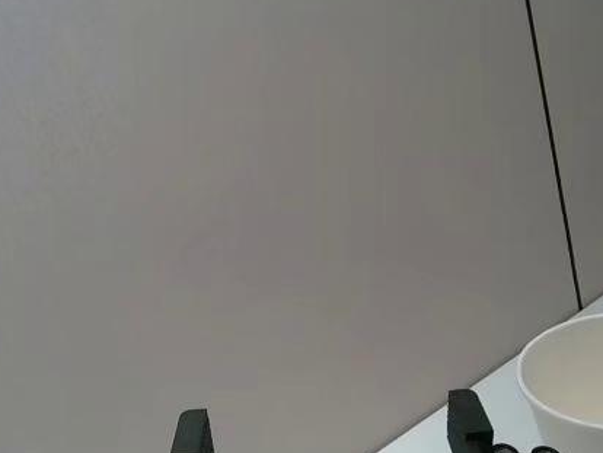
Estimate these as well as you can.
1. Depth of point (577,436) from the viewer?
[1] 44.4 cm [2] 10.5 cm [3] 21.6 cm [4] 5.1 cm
3
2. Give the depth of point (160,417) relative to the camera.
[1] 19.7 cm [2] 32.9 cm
2
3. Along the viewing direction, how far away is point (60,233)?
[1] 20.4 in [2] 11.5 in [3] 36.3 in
2
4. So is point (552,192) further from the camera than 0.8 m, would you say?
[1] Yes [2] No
2
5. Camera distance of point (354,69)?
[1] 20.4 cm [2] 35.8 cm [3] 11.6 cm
2
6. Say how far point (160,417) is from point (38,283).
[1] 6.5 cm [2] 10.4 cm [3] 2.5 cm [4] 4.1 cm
2
